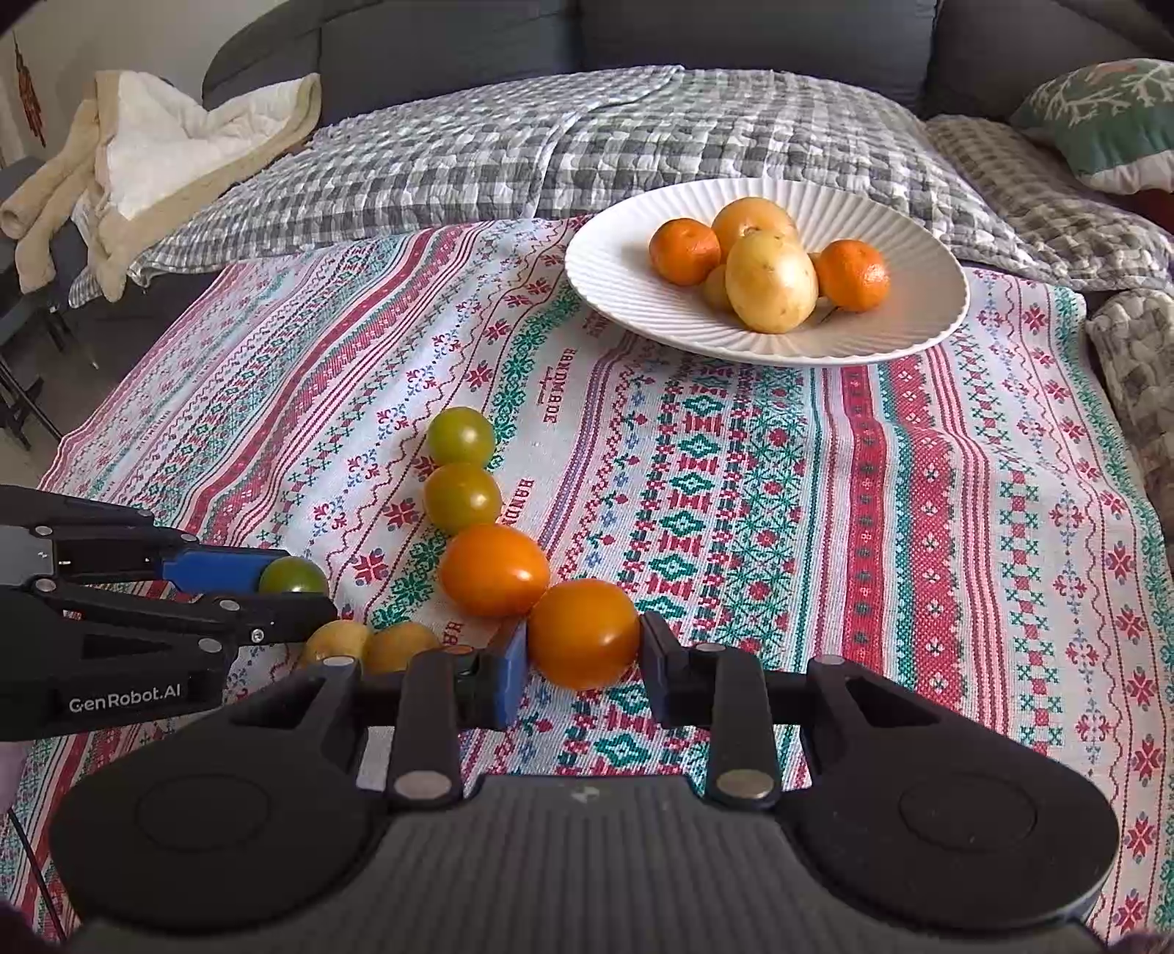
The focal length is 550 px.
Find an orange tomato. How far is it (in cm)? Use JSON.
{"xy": [495, 571], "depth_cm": 17.1}
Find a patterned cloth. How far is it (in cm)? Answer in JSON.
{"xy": [943, 518], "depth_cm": 17.4}
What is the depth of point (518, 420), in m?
0.246
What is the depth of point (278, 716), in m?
0.072
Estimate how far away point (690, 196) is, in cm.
31.0
